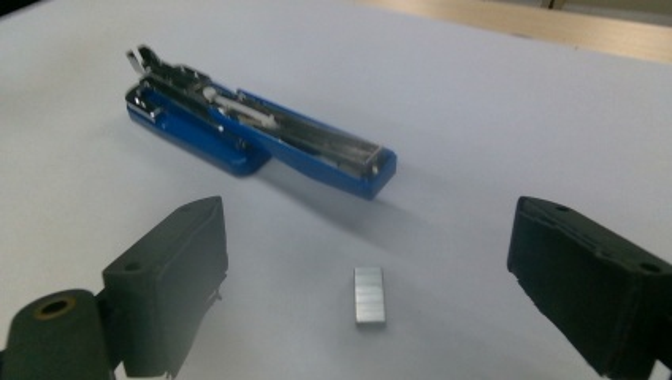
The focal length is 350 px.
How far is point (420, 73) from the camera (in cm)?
25.5
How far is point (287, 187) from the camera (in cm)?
19.8
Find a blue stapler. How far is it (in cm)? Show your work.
Position in the image: (225, 122)
Edges: (235, 174), (266, 100)
Apparent size = √((266 - 235)² + (174 - 100)²) = 80 px
Actual size ≈ 4.7 cm
Depth = focal length × actual size / apparent size = 350 × 4.7 / 80 = 20.6 cm
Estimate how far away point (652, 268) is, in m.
0.063
